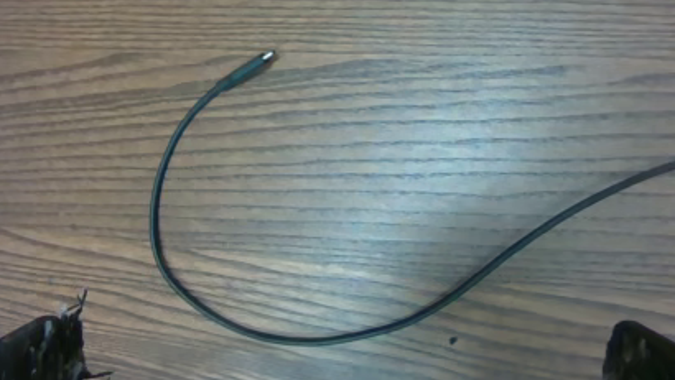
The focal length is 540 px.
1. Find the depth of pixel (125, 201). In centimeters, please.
33.7 centimetres
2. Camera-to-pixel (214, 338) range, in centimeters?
32.1 centimetres
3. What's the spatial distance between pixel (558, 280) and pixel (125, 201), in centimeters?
25.7 centimetres
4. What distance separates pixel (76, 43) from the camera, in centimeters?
34.9 centimetres
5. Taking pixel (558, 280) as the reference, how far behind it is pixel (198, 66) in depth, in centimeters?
5.0 centimetres
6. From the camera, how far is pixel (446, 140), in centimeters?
29.4 centimetres
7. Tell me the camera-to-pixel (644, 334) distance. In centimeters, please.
8.7 centimetres
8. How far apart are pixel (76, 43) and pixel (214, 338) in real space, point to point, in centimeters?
21.1 centimetres
